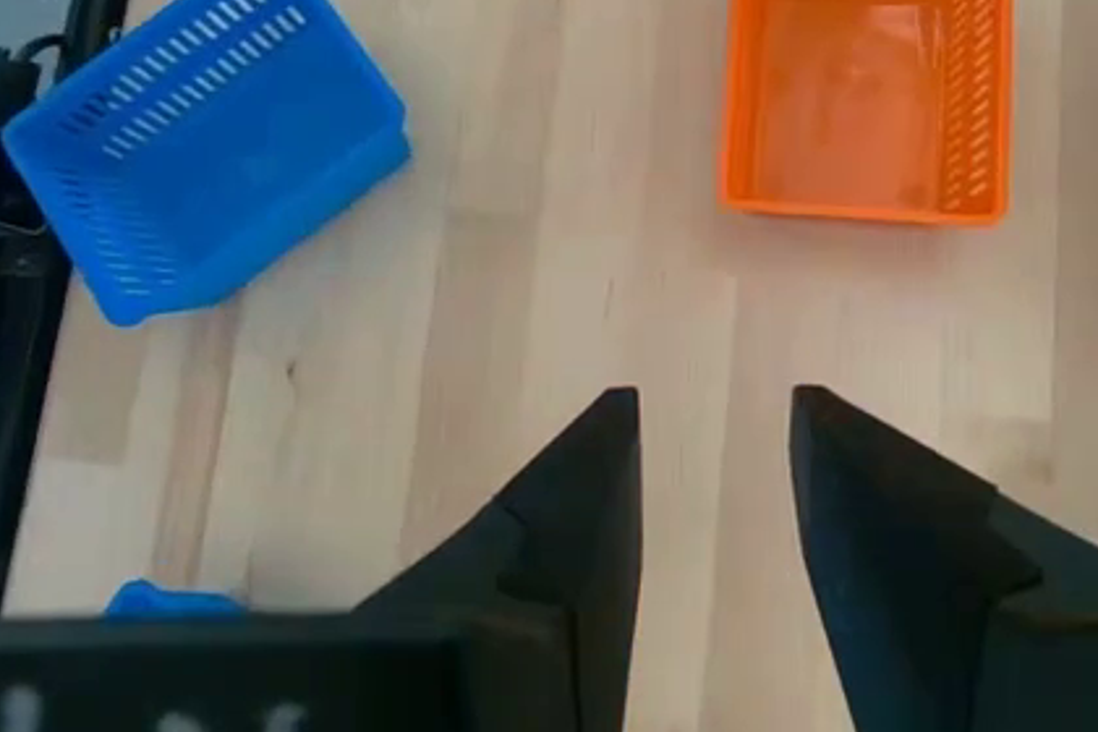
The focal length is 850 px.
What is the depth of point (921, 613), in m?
0.068
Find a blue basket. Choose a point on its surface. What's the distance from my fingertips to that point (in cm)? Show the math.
Where the fingertips would meet: at (725, 432), depth ≈ 10.9 cm
Blue basket: at (215, 134), depth ≈ 42.3 cm
Forward = object depth − fingertip depth = 42.3 − 10.9 = 31.4 cm
Right of the fingertips ≈ -22.6 cm
Down from the fingertips ≈ -9.6 cm
Distance = √(forward² + right² + down²) = √(31.4² + (-22.6)² + (-9.6)²) = 39.9 cm
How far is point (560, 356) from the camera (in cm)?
39.2
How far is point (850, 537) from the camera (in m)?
0.083
